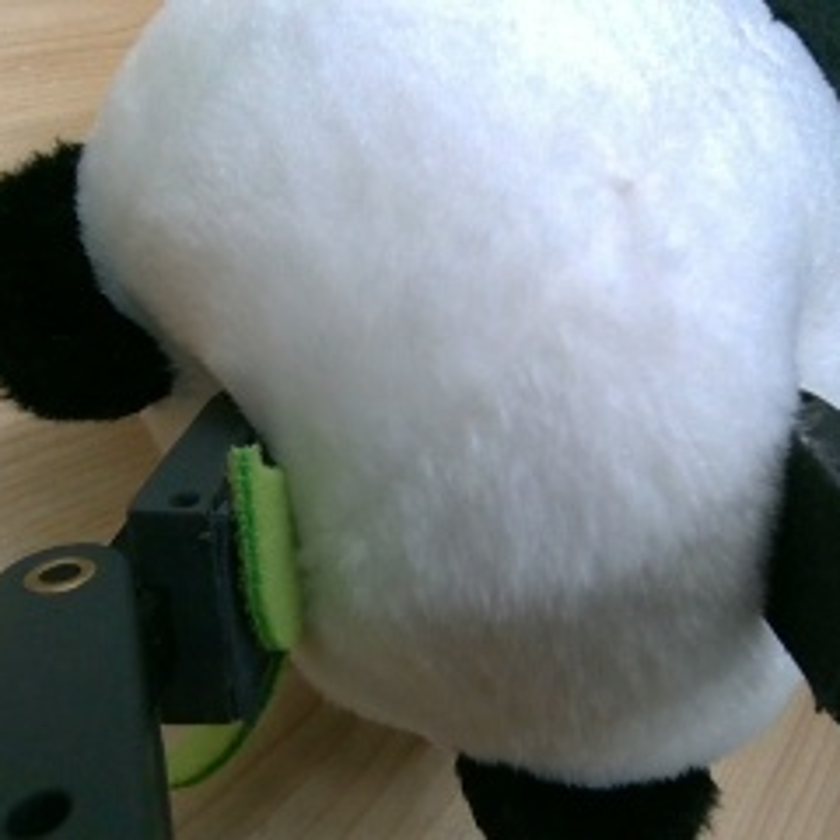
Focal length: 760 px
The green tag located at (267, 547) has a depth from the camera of 76 millimeters.
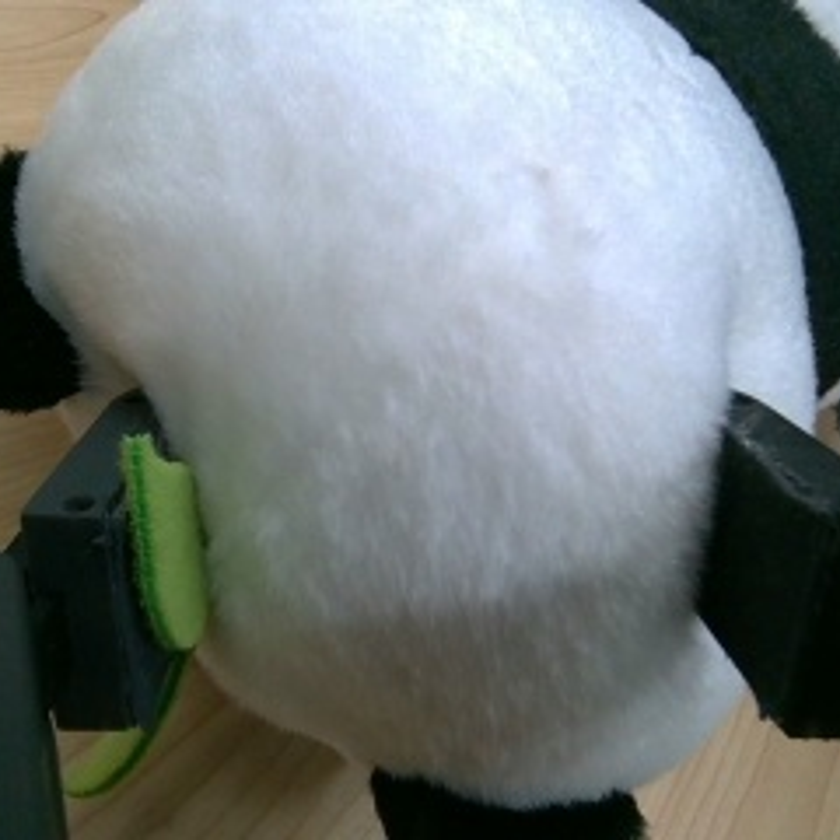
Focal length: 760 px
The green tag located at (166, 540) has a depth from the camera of 76 millimeters.
